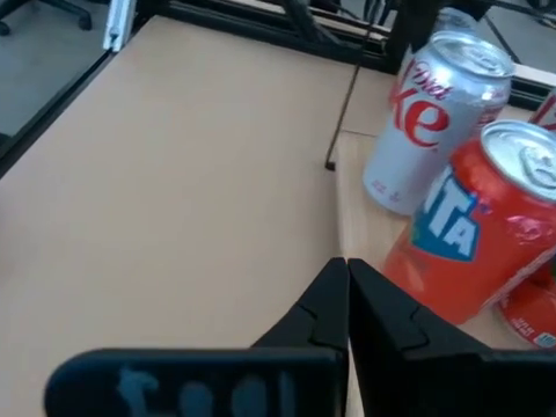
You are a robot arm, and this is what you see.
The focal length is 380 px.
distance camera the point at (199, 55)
0.500 meters
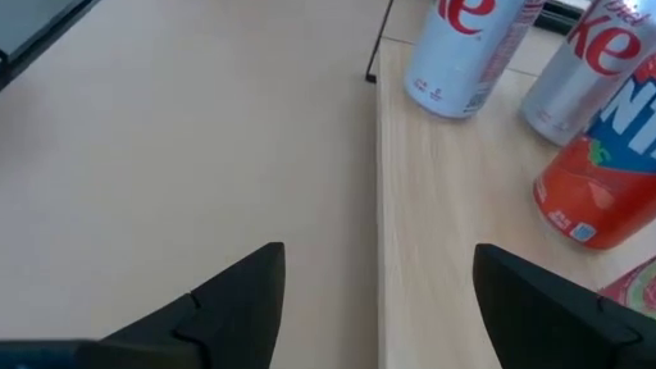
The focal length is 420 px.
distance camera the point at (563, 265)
0.242 meters
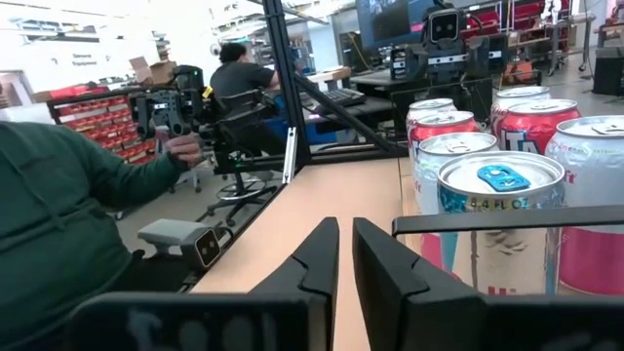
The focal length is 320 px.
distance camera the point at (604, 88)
3.527 meters
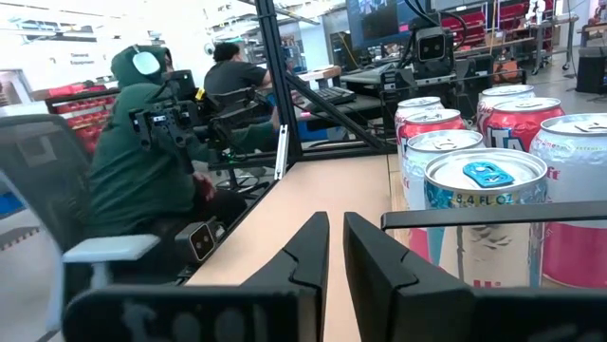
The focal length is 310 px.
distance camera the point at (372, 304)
0.076 meters
